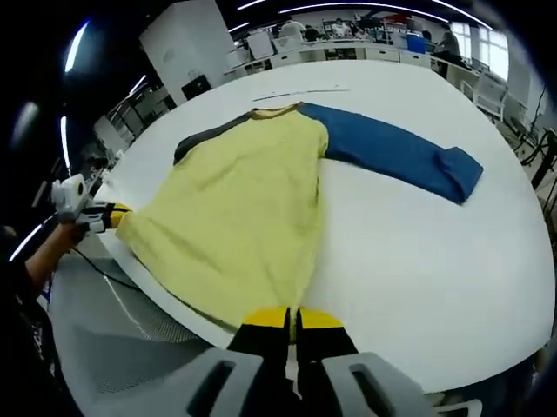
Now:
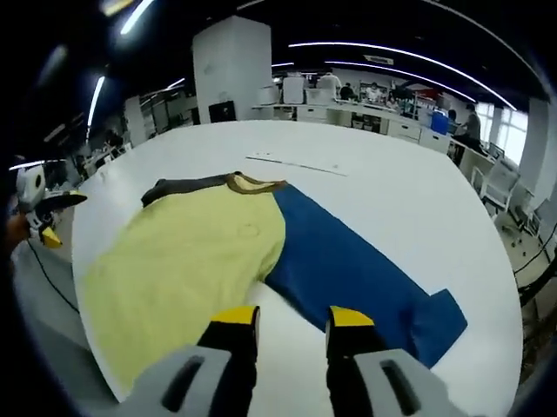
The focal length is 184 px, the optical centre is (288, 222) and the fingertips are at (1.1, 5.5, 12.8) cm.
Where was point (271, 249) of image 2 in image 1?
[319, 138]
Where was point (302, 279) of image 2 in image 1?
[355, 149]
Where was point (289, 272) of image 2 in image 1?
[342, 147]
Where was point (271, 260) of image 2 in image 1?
[323, 144]
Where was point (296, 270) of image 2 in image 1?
[346, 145]
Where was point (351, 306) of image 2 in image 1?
[398, 158]
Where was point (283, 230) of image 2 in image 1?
[321, 126]
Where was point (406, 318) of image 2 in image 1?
[436, 161]
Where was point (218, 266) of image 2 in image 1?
[279, 163]
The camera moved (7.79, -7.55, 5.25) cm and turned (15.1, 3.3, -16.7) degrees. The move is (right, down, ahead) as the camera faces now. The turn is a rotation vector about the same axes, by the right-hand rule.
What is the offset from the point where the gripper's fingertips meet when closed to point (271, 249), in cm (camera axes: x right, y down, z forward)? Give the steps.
Same point in image 1: (319, 138)
Lens distortion: too large to triangulate
Estimated depth ≈ 22.9 cm
Right of the camera ≈ -2.2 cm
Down from the camera ≈ 3.5 cm
Offset = (right, down, depth) − fingertips = (-2.2, 3.5, 22.9) − (1.1, 5.5, 12.8) = (-3.3, -2.0, 10.1) cm
Is that point where the fingertips would close? no
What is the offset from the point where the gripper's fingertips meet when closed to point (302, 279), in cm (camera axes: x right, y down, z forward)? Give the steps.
Same point in image 1: (355, 149)
Lens distortion: too large to triangulate
Estimated depth ≈ 19.7 cm
Right of the camera ≈ 1.5 cm
Down from the camera ≈ 6.4 cm
Offset = (right, down, depth) − fingertips = (1.5, 6.4, 19.7) − (1.1, 5.5, 12.8) = (0.4, 0.9, 6.9) cm
Is that point where the fingertips would close? no
